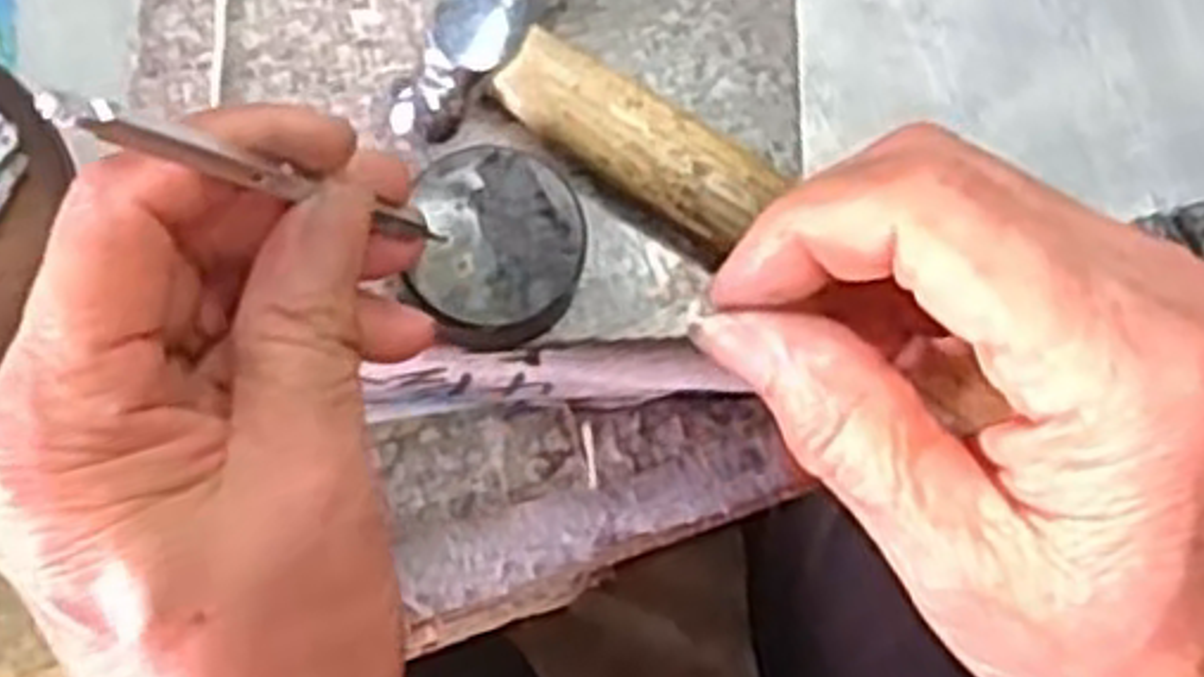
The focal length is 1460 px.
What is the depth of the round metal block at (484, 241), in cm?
29.9
